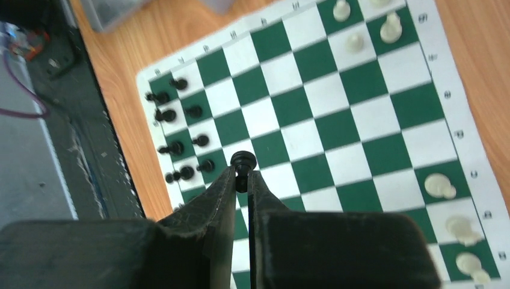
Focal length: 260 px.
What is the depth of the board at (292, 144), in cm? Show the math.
Real size ≈ 34.8 cm
Edge pixels: (154, 144), (481, 144)
Size in pixels = 481 − 154 = 327 px
Depth = focal length × real size ÷ size in pixels = 260 × 34.8 ÷ 327 = 27.7 cm
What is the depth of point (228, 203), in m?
0.11
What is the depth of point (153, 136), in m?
0.34
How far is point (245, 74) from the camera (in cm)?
29.1
